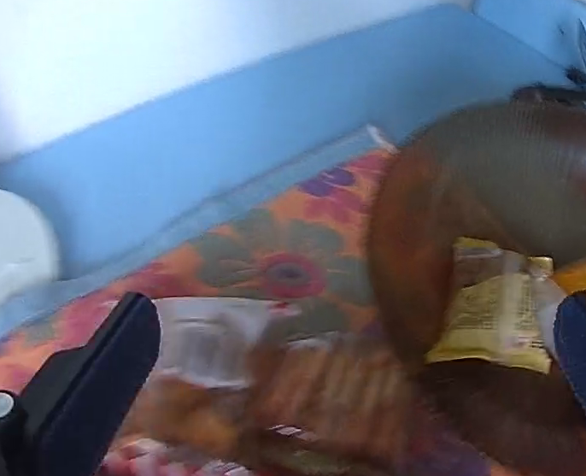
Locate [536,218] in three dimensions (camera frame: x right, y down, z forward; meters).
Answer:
(0.172, -0.010, 0.347)

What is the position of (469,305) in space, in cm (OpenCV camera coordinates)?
(9.7, 4.0, 28.2)

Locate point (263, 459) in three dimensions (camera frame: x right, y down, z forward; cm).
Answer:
(-1.6, 10.6, 23.8)

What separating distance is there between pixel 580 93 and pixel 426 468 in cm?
37.7

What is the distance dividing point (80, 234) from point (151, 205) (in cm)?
5.5

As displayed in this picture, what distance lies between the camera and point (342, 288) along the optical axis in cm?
32.1

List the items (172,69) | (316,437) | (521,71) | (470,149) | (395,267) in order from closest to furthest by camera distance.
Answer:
(316,437), (395,267), (470,149), (172,69), (521,71)

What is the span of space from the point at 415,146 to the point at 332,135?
0.134 metres

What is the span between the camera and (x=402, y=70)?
489 mm

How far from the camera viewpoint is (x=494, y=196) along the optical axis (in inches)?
13.44

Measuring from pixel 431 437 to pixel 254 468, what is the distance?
0.351 ft

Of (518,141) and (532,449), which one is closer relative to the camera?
(532,449)

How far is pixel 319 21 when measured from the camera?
1.619ft

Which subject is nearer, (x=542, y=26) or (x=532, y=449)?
(x=532, y=449)

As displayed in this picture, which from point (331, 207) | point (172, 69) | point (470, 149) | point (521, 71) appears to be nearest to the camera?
point (470, 149)

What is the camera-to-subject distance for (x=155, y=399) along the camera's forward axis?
21.3cm

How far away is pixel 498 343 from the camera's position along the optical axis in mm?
265

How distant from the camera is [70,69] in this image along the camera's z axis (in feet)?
1.210

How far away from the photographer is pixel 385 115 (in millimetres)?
443

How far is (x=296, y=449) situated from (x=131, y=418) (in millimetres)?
77

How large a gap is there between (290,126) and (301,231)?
0.119 metres

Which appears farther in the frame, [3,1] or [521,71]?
[521,71]

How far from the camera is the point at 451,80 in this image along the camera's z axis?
0.485 metres
